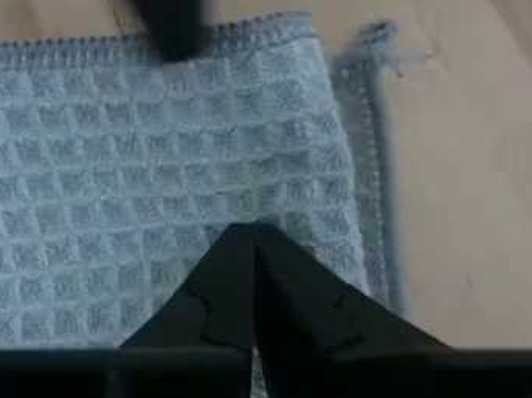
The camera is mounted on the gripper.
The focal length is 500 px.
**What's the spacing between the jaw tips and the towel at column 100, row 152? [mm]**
It measures 47 mm.

